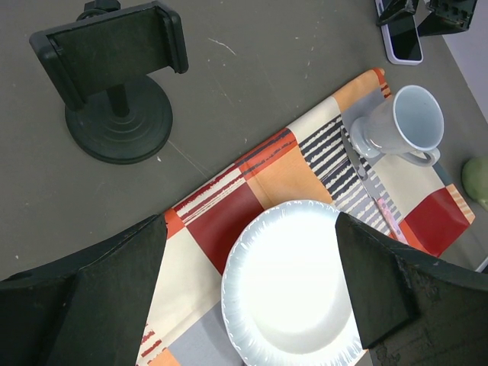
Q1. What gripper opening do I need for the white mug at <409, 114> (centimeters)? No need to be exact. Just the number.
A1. 11

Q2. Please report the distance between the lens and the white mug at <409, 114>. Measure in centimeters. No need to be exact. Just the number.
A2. 41

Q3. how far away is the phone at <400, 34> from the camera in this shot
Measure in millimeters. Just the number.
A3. 510

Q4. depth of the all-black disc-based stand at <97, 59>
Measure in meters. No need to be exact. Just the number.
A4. 0.16

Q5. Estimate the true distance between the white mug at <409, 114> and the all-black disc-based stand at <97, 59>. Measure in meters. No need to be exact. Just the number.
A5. 0.39

